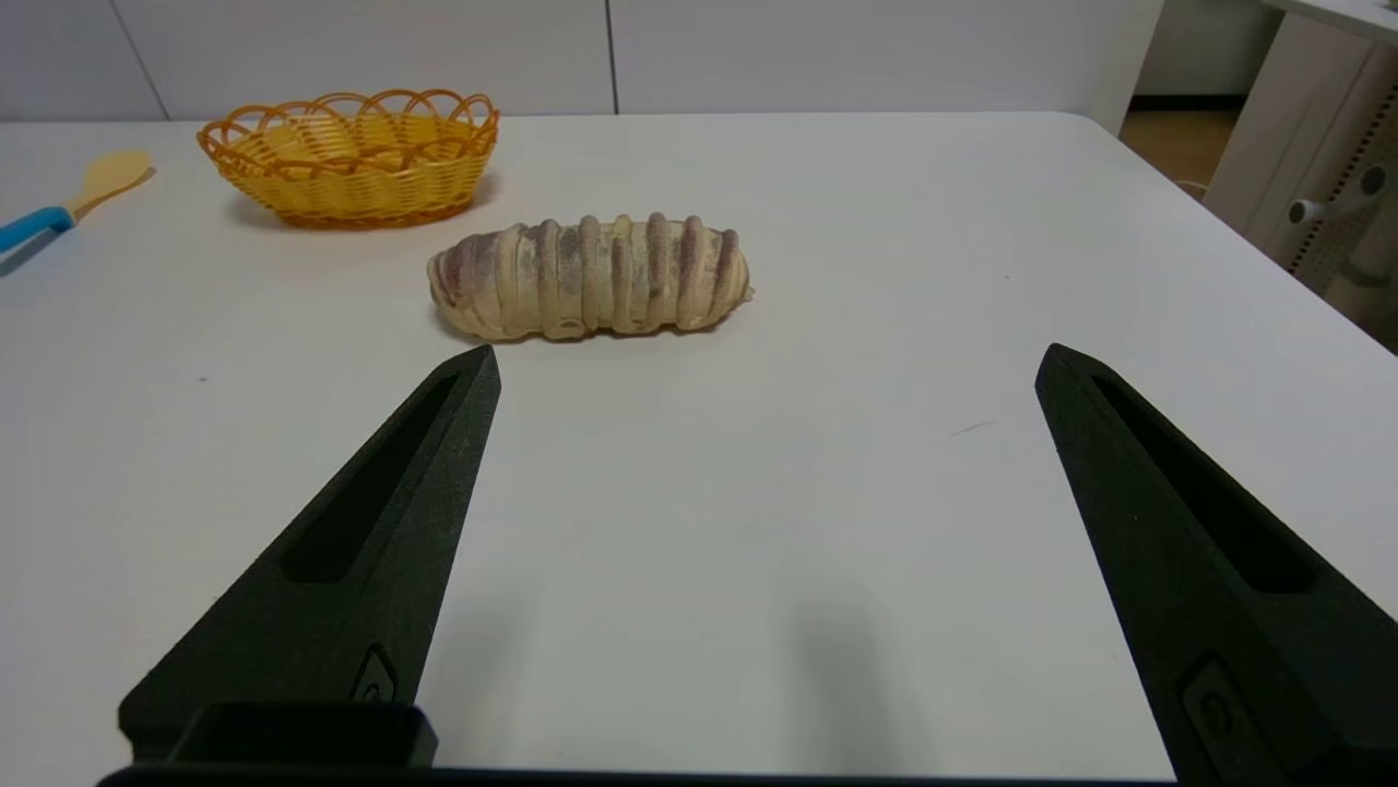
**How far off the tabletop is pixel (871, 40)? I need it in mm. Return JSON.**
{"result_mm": 56}

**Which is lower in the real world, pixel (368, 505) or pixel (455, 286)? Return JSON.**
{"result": "pixel (455, 286)"}

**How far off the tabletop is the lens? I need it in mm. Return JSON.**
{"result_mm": 193}

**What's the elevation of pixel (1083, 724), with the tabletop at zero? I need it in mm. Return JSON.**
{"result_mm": 0}

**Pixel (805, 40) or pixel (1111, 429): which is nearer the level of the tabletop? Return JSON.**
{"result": "pixel (805, 40)"}

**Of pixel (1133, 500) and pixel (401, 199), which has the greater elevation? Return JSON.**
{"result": "pixel (1133, 500)"}

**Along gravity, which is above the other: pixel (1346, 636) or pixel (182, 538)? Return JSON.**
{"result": "pixel (1346, 636)"}

